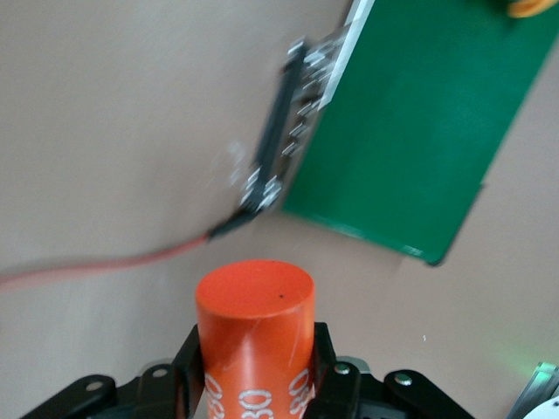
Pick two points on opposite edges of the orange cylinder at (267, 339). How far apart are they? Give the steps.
Real span: about 4.3 cm
Edge pixels: (200, 339), (313, 339)
Apparent span = 313 - 200 = 113 px
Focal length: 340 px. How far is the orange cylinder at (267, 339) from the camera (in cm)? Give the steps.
Depth = focal length * real span / apparent span = 340 * 4.3 / 113 = 12.9 cm
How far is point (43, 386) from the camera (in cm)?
30.5
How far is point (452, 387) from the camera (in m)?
0.435
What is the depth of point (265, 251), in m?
0.320
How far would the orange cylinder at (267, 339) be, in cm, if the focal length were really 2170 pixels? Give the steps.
Depth = focal length * real span / apparent span = 2170 * 4.3 / 113 = 82.6 cm
